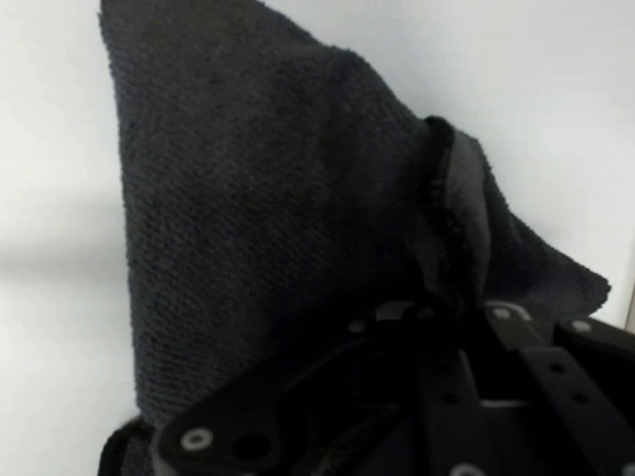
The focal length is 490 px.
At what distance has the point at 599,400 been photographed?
8.6 cm

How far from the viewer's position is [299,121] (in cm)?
14.1

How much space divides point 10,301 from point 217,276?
67mm

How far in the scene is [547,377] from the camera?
0.092 meters

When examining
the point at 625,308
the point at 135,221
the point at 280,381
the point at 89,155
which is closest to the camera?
the point at 280,381

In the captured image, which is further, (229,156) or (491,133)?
(491,133)

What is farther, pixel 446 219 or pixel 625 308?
pixel 625 308

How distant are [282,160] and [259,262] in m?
0.029

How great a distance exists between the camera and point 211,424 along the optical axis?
0.089 meters

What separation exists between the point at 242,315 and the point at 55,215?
0.068 metres

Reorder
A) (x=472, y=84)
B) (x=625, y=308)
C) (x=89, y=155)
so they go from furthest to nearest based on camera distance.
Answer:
(x=625, y=308) → (x=472, y=84) → (x=89, y=155)

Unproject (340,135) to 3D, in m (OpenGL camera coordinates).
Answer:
(0.007, 0.030, -0.142)

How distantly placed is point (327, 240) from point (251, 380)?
0.052m

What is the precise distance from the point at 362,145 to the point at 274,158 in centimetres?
2.5

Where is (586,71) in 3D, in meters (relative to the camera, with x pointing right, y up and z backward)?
(0.123, 0.077, -0.216)

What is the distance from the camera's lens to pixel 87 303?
0.507ft

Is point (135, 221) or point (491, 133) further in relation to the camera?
point (491, 133)

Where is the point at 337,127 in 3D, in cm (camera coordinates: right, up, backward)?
(0.6, 3.2, -14.2)

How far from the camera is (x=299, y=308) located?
0.139 metres

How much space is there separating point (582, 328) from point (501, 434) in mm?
46

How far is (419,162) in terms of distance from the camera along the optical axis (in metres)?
0.139

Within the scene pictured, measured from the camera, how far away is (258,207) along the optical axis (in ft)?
0.441

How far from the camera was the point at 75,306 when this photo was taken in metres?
0.154
